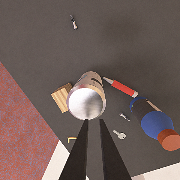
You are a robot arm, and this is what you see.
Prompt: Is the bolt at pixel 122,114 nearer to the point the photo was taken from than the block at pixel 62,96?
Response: no

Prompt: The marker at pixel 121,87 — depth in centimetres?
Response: 24.6

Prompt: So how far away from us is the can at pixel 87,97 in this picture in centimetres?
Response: 13.2

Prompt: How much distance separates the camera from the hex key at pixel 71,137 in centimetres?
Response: 31.4

